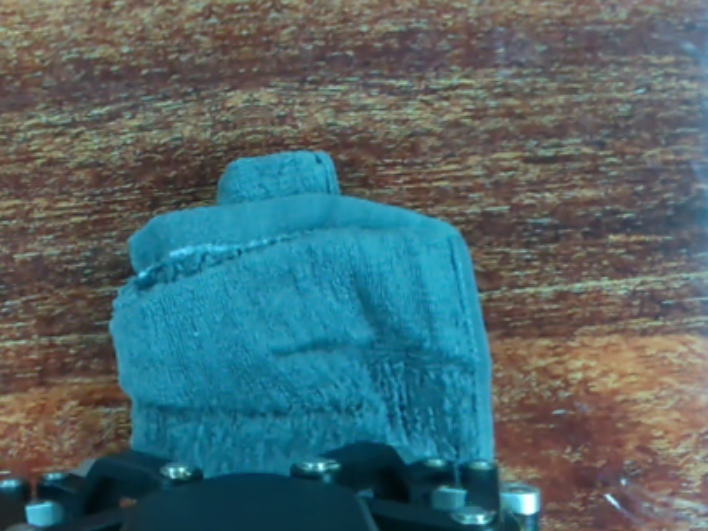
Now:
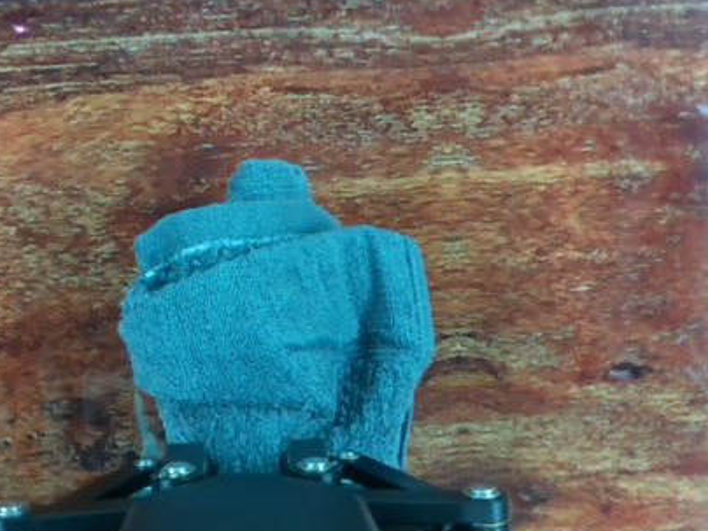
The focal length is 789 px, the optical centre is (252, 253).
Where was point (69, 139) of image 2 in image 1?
out of view
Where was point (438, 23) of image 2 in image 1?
hidden
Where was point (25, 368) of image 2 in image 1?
out of view
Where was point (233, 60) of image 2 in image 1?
[35, 373]
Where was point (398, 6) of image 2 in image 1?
hidden
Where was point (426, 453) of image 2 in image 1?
out of view
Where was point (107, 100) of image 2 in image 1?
out of view
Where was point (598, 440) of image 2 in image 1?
out of view
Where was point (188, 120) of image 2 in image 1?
out of view
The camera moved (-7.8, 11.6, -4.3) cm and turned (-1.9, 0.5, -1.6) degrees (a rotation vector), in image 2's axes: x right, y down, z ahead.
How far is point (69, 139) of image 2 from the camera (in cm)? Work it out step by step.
Match in image 1: out of view, so can't triangulate
Depth ≈ 33.9 cm
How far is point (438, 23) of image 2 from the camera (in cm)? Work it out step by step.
Match in image 1: hidden, so can't triangulate
Depth ≈ 34.5 cm
